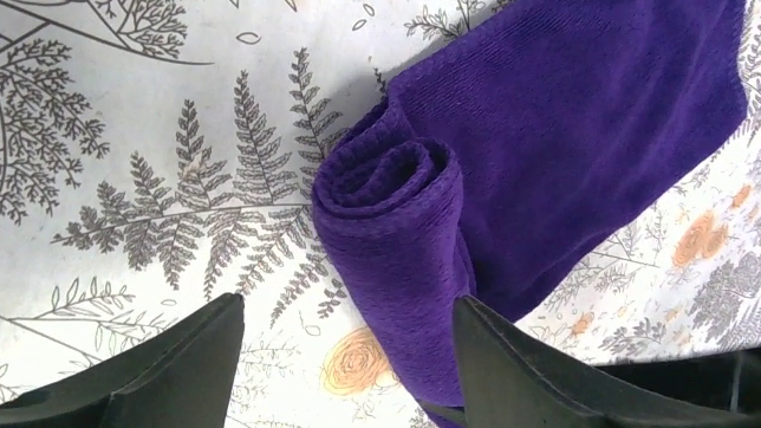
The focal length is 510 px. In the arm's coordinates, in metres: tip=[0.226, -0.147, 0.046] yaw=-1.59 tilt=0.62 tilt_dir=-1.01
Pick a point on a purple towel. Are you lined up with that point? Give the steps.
Purple towel: pixel (535, 133)
Spot straight below the gripper: (285, 238)
Offset right in the image ~ 0.115 m
Offset up in the image ~ 0.021 m
Image right, in the arm's axes = (cos(yaw), sin(yaw)) = (cos(-1.59), sin(-1.59)) = (-0.019, -1.000)
Image up, in the arm's axes = (-sin(yaw), cos(yaw)) = (1.000, -0.019)
Move = offset right * image right + offset up * image up = 0.115 * (-0.019, -1.000) + 0.021 * (1.000, -0.019) = (0.019, -0.115) m
New position = tip + move = (0.226, -0.147) + (0.019, -0.115) = (0.245, -0.262) m
Length of the move = sqrt(0.019**2 + (-0.115)**2) = 0.117 m
Lined up (within 0.02 m)? 0.117 >= 0.02, so no
